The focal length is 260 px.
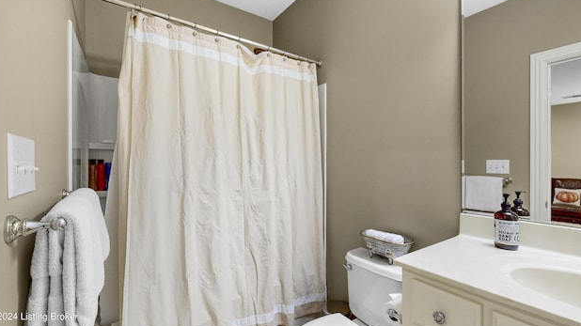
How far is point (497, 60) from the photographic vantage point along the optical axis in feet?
3.77

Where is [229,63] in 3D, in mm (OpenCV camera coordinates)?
(-369, -607, 1590)

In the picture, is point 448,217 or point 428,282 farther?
point 448,217

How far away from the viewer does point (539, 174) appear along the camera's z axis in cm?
104

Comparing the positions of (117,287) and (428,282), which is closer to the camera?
(428,282)

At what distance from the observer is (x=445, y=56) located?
51.1 inches

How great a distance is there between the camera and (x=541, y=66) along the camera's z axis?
1.04 m

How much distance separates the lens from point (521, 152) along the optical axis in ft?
3.55

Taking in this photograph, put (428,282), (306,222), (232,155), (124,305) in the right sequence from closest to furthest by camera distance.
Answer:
(428,282)
(124,305)
(232,155)
(306,222)

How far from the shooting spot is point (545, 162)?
1024 millimetres

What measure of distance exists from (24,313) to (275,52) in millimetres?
1733

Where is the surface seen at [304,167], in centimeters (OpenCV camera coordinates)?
(10, 3, 189)

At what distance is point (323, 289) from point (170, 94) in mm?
1639

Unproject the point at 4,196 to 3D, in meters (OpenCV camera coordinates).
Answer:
(-0.61, 0.07, 0.55)

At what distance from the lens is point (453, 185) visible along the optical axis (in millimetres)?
1280

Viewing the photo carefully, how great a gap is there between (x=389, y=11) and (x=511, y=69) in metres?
0.75

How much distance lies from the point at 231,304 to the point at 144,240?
2.06ft

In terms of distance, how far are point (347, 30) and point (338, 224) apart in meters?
1.35

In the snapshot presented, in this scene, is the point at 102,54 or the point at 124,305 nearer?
the point at 124,305

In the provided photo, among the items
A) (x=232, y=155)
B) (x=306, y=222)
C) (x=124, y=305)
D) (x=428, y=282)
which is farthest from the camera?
(x=306, y=222)

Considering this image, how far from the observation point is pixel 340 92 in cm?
185

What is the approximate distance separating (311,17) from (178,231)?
72.4 inches

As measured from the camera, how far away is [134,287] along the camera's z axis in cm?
126
